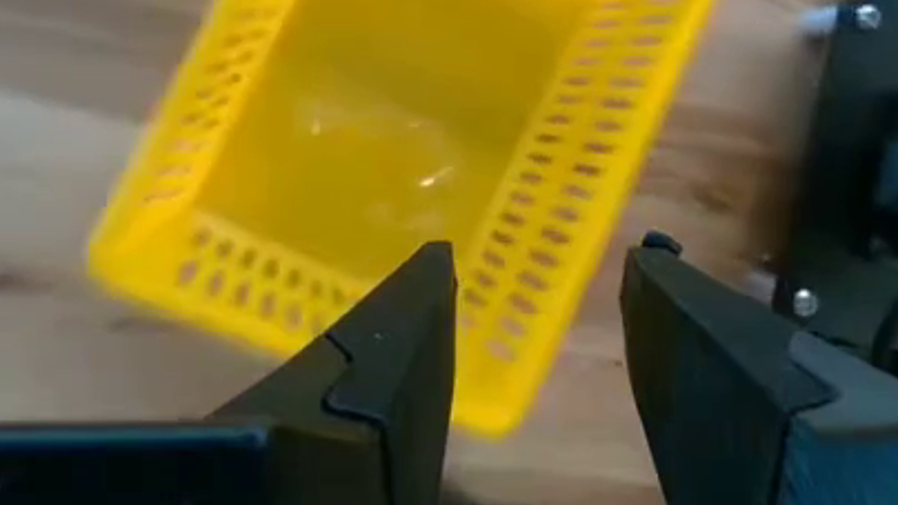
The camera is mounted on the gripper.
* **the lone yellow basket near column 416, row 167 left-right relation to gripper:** Left
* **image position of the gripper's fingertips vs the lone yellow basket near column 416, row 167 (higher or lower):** Lower
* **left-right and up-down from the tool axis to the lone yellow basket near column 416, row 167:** Left: 0.029 m, down: 0.034 m
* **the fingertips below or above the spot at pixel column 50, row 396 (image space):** Above
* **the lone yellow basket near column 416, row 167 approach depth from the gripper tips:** 0.124 m
